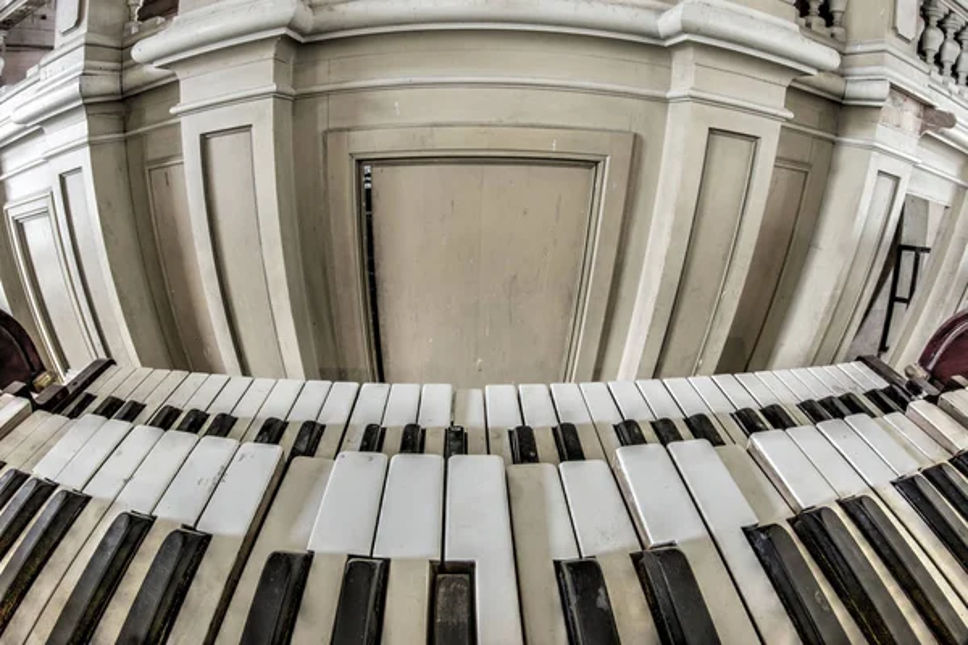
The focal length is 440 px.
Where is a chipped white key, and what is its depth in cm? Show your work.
Pixel: (350, 505)
Opposite edges: (333, 552), (368, 453)
Span in the image = √((368 - 333)² + (552 - 453)²) = 105 px
True span ≈ 4.0 cm
Distance from the camera = focal length × true span / span in the image = 440 × 4.0 / 105 = 16.8 cm
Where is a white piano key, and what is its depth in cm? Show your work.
Pixel: (412, 508)
Opposite edges: (404, 557), (421, 455)
Span in the image = √((421 - 404)² + (557 - 455)²) = 103 px
True span ≈ 4.0 cm
Distance from the camera = focal length × true span / span in the image = 440 × 4.0 / 103 = 17.1 cm
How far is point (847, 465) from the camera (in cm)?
19.3
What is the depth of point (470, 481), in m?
0.180
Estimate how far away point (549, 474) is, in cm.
18.6
